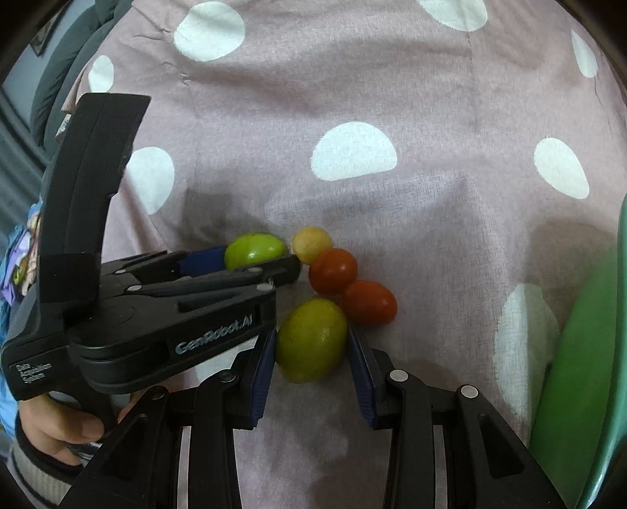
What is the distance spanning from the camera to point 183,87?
0.527 feet

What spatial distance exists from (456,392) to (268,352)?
0.08 m

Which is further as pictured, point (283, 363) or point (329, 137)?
point (329, 137)

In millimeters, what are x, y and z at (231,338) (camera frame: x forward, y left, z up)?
(84, 30, -26)

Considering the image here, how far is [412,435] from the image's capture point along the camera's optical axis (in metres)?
0.05

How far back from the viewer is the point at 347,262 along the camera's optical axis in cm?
13.5

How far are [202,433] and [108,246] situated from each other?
0.26 m

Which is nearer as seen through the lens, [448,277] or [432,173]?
[448,277]

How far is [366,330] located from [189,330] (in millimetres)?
89

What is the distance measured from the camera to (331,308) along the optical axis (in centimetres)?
11.9

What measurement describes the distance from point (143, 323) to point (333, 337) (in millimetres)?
81

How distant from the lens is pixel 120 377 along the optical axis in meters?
0.05

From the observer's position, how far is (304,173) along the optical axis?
17.9 cm

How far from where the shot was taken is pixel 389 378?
7.5 centimetres

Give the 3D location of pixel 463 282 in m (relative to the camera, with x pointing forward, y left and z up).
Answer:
(0.097, -0.071, -0.007)

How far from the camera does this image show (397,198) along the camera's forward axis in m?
0.14

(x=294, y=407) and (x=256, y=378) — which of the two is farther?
(x=294, y=407)
